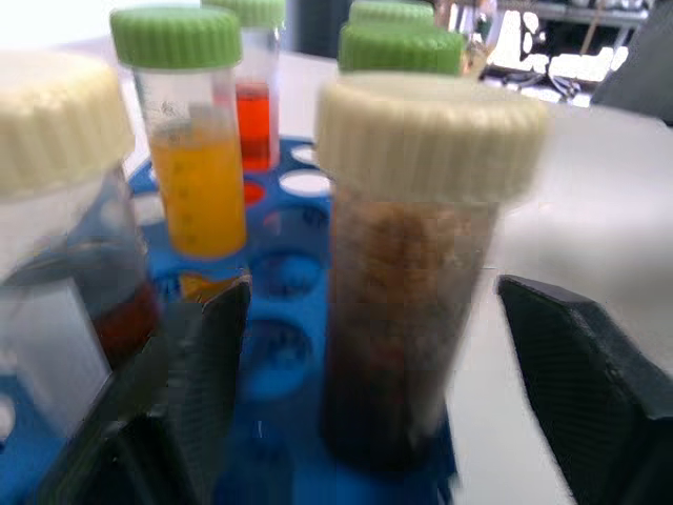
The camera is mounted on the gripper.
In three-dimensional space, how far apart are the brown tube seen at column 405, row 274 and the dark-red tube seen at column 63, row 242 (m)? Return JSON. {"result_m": 0.058}
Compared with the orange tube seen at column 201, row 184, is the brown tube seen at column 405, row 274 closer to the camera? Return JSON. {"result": true}
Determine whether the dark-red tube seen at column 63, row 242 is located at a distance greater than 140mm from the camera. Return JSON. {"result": false}
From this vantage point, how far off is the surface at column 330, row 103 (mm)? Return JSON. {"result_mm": 64}
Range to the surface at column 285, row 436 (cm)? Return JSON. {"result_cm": 10.1}
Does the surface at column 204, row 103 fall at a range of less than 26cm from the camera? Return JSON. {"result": true}
